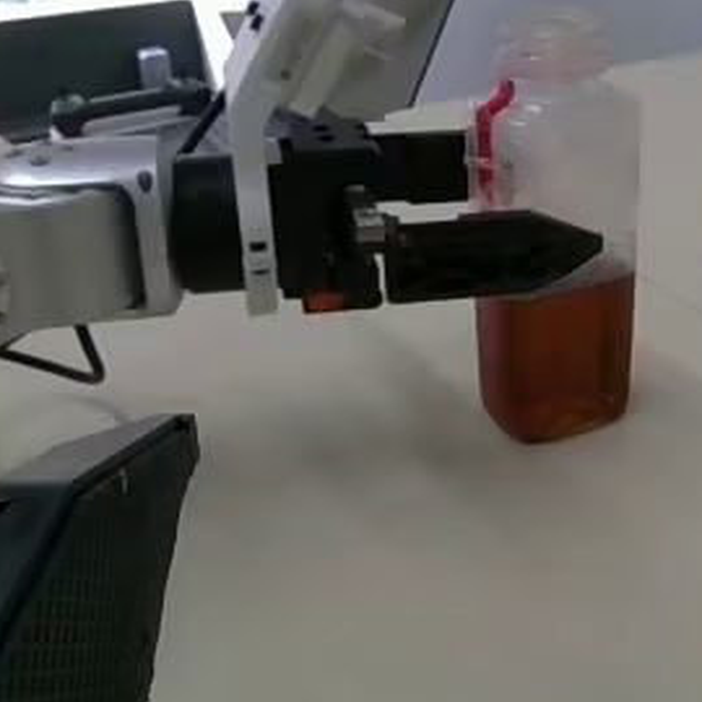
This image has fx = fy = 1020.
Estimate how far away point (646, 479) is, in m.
0.358
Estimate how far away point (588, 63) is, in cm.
33.5
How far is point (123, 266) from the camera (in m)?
0.326
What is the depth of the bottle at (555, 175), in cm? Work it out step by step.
Real size ≈ 15.2 cm
Edge pixels: (555, 11), (555, 440)
Size in the image = 440 − 11 = 429 px
Distance from the camera = focal length × real size ÷ size in the image = 1020 × 15.2 ÷ 429 = 36.1 cm
